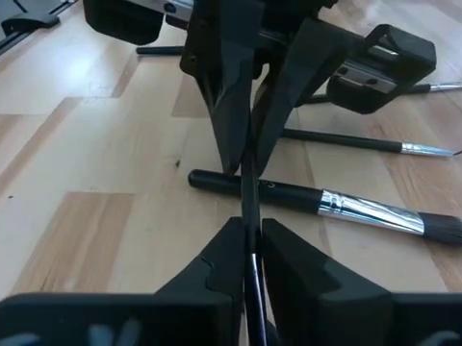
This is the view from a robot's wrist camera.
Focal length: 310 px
### The fluffy-tipped brush @ (449, 230): lateral and vertical shift needed to align the TCP (centimeters)?
8.9 cm right and 1.5 cm down

### What depth does the camera see the fluffy-tipped brush @ (449, 230) at (centimeters)?
approx. 13.6 cm

